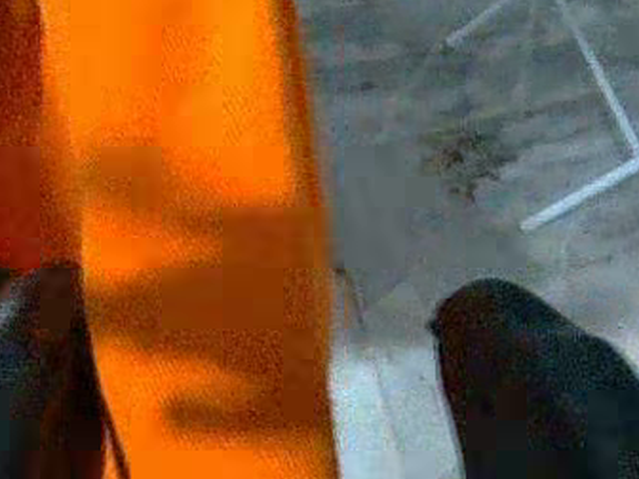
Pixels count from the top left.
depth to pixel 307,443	0.07 m
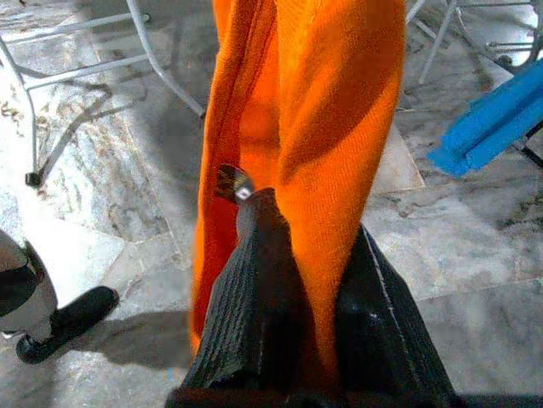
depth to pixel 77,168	0.91 m
